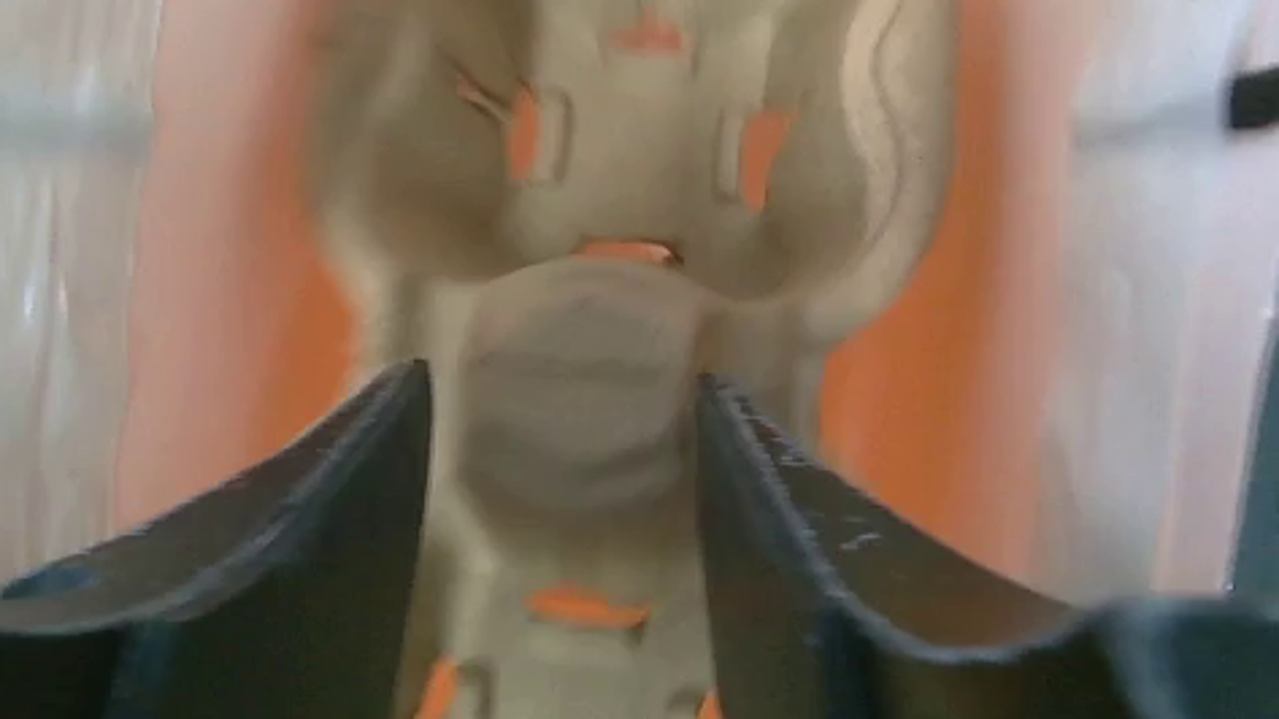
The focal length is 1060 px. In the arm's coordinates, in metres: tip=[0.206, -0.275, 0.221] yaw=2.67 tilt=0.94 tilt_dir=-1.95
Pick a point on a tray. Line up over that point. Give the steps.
Tray: at (636, 104)
Where the gripper would land: (571, 394)
Offset right in the picture ≈ 0.002 m
Offset up in the picture ≈ 0.055 m
Picture right, in the arm's axes = (cos(yaw), sin(yaw)) = (cos(2.67), sin(2.67)) = (-0.891, 0.454)
Picture up, in the arm's axes = (-sin(yaw), cos(yaw)) = (-0.454, -0.891)
Move = offset right × picture right + offset up × picture up = 0.002 × (-0.891, 0.454) + 0.055 × (-0.454, -0.891) = (-0.027, -0.048) m
Goal = tip + move = (0.206, -0.275) + (-0.027, -0.048) = (0.179, -0.323) m
Length of the move = √((-0.027)² + (-0.048)²) = 0.055 m
Lined up to begin with (within 0.02 m)? 0.055 ≥ 0.02, so no
